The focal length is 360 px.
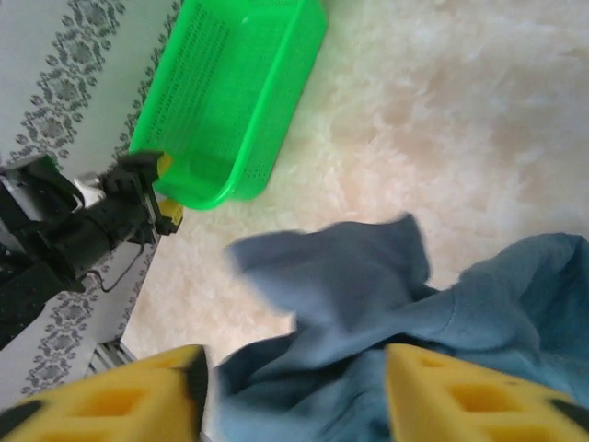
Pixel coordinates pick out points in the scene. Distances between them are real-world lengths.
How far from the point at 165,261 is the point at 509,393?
635 millimetres

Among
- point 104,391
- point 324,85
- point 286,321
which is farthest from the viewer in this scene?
point 324,85

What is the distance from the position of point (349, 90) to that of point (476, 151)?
19.1 cm

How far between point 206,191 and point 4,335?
0.987 feet

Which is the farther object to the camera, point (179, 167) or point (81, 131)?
point (179, 167)

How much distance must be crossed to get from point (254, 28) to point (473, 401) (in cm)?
67.5

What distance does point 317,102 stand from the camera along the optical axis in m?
0.519

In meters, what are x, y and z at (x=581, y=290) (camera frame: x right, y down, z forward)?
(0.226, 0.052, 0.282)

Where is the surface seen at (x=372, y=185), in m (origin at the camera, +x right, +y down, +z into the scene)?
(0.095, -0.048, 0.445)

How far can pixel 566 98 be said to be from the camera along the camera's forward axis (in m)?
0.347

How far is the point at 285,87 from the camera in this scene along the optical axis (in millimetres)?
480

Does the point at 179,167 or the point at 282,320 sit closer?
the point at 282,320

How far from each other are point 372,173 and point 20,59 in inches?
19.26

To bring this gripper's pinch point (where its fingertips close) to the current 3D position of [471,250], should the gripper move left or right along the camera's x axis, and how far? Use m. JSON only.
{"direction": "right", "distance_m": 0.180}

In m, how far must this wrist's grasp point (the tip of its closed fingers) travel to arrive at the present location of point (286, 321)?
0.391

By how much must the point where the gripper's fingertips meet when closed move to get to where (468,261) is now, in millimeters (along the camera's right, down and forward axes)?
(177, 1, 274)

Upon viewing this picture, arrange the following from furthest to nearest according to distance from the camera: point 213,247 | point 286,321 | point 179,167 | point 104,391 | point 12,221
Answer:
1. point 179,167
2. point 213,247
3. point 286,321
4. point 12,221
5. point 104,391

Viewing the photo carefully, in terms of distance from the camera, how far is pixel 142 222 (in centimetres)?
43.8

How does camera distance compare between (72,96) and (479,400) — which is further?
(72,96)

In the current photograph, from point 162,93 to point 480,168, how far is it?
0.486 meters

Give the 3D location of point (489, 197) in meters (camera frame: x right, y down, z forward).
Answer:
(0.199, -0.028, 0.368)

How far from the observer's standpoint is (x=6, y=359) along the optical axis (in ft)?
1.915

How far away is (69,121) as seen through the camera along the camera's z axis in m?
0.544

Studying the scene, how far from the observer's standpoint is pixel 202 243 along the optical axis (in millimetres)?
594

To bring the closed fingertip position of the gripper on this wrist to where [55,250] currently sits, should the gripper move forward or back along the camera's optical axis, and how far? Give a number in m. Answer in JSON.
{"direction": "forward", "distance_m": 0.251}

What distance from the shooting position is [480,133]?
385mm

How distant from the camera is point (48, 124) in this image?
1.723ft
